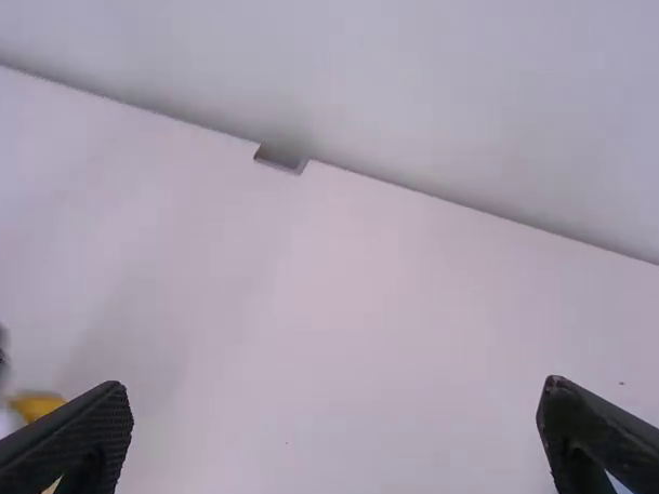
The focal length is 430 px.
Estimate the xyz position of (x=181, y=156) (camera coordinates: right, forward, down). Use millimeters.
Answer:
(-181, 517, -111)

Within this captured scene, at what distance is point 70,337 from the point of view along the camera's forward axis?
1.246ft

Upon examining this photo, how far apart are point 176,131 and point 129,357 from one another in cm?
29.8

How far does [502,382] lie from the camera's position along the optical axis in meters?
0.389

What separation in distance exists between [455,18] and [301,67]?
6.62 inches

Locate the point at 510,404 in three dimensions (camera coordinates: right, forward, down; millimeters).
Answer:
(162, 378, 142)

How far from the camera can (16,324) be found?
0.383 metres

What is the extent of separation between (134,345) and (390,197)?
31.5cm

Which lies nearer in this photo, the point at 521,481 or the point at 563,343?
the point at 521,481

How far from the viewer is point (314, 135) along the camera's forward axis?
0.529 m

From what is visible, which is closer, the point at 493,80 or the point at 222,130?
the point at 493,80

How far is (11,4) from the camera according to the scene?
0.529m

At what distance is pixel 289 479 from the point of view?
331 mm

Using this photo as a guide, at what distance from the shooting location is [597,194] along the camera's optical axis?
459 millimetres

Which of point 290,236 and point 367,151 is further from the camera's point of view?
point 367,151

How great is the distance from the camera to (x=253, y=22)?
0.438m

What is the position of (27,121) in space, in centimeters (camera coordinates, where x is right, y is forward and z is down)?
(-38.0, 52.9, -15.8)

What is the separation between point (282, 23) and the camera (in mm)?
428

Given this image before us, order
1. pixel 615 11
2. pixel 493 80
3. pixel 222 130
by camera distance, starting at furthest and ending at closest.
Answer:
1. pixel 222 130
2. pixel 493 80
3. pixel 615 11

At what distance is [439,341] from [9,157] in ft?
1.730

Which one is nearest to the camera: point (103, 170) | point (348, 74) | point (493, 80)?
point (493, 80)

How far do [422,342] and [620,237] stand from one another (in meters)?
0.285

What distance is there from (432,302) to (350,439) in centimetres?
15.8
